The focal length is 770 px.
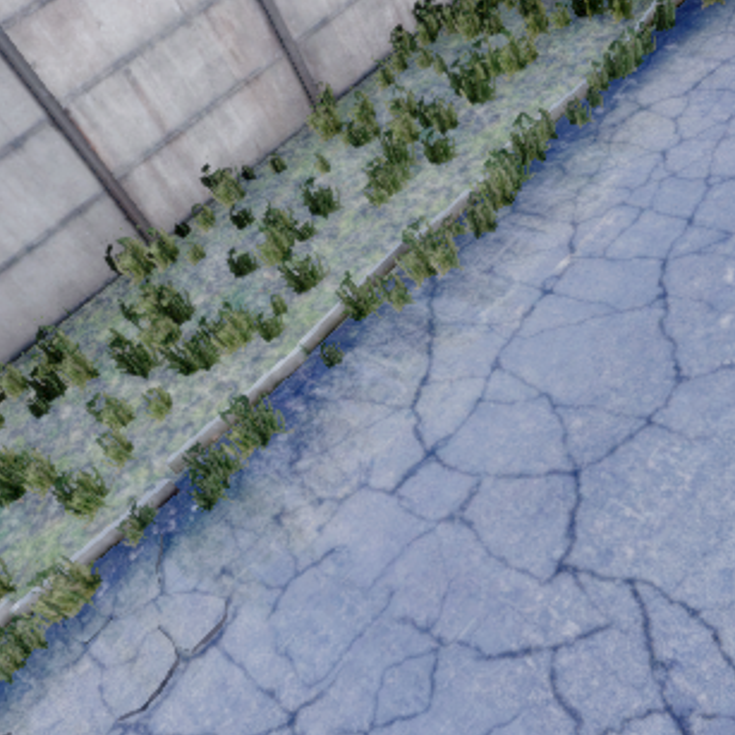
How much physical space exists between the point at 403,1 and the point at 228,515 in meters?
8.07

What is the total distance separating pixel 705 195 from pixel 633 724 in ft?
14.3

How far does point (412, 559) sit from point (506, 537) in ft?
2.11

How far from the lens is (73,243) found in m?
9.21

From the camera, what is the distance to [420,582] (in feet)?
16.0

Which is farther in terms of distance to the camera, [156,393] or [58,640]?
[156,393]

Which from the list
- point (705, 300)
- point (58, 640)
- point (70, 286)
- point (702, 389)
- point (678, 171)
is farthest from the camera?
point (70, 286)

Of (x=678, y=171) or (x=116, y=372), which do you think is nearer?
(x=678, y=171)

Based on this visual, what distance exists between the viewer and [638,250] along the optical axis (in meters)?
6.13

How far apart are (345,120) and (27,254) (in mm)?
4211

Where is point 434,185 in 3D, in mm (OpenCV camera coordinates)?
(746, -1934, 8132)

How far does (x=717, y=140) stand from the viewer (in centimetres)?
668

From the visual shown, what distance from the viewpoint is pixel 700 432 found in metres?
4.73

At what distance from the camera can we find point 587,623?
4.22 meters

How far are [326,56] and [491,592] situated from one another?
26.6ft

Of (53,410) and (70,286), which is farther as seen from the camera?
(70,286)

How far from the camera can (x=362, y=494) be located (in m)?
5.60

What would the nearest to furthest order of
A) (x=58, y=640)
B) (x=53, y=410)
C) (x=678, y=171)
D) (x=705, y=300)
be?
(x=705, y=300), (x=58, y=640), (x=678, y=171), (x=53, y=410)

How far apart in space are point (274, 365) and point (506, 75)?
482 cm

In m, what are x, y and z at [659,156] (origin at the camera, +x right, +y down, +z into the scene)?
(2.72, -1.94, 6.86)

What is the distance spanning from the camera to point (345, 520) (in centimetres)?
550

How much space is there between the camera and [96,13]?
8.58 metres

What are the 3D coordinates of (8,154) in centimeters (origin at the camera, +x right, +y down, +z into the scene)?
(-376, -226, 852)
